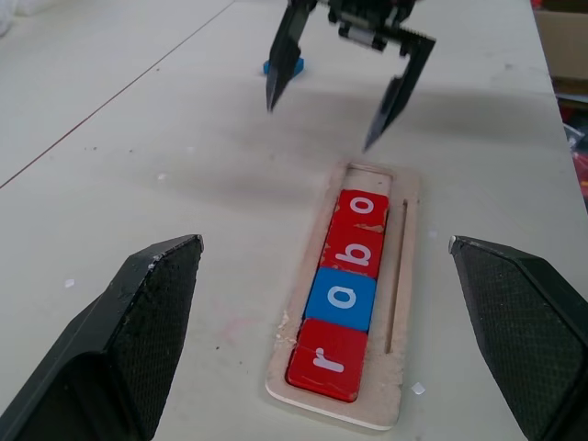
Operator: i need the depth for the surface at (93, 349)
1: 8.4 cm
2: 5.5 cm
Robot: 2
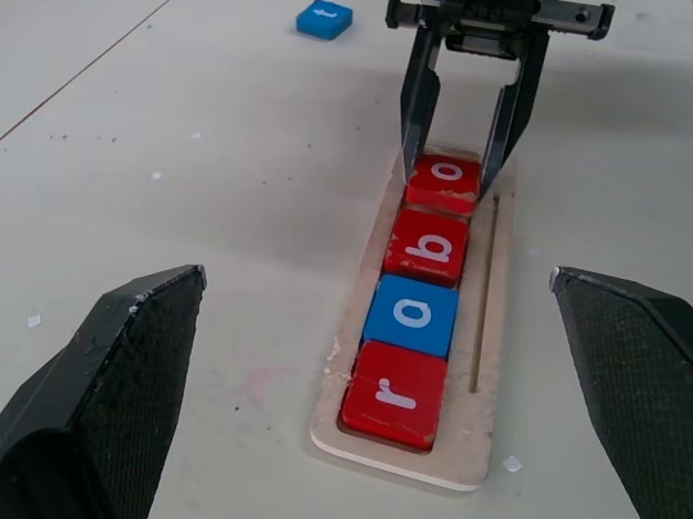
Operator: i need the depth for the wooden tray seen at (484, 324)
1: 9.3 cm
2: 19.1 cm
3: 39.3 cm
Robot: 2
